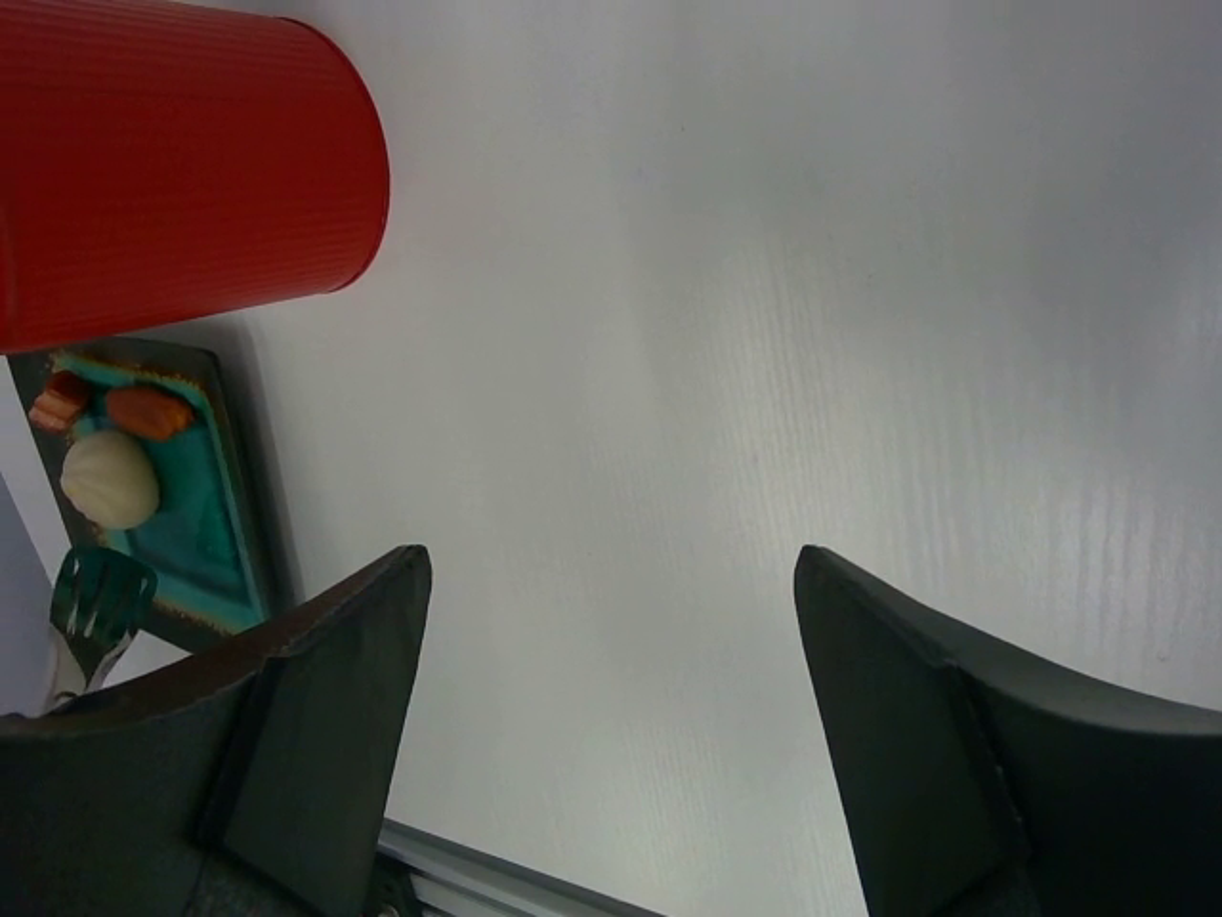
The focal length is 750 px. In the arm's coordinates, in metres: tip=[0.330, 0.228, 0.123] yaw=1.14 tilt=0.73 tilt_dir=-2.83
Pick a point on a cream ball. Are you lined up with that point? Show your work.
Cream ball: pixel (109, 478)
Going straight down, the gripper lands at: (795, 421)
Error right in the image ≈ -0.378 m
Error up in the image ≈ -0.079 m
Image right, in the arm's axes = (cos(yaw), sin(yaw)) = (cos(1.14), sin(1.14)) = (0.418, 0.909)
Image up, in the arm's axes = (-sin(yaw), cos(yaw)) = (-0.909, 0.418)
Move = error right × image right + error up × image up = -0.378 × (0.418, 0.909) + (-0.079) × (-0.909, 0.418) = (-0.086, -0.377) m
Goal = tip + move = (0.330, 0.228) + (-0.086, -0.377) = (0.244, -0.149) m
Distance to move = √((-0.086)² + (-0.377)²) = 0.387 m
Lined up (within 0.02 m)? 0.387 ≥ 0.02, so no
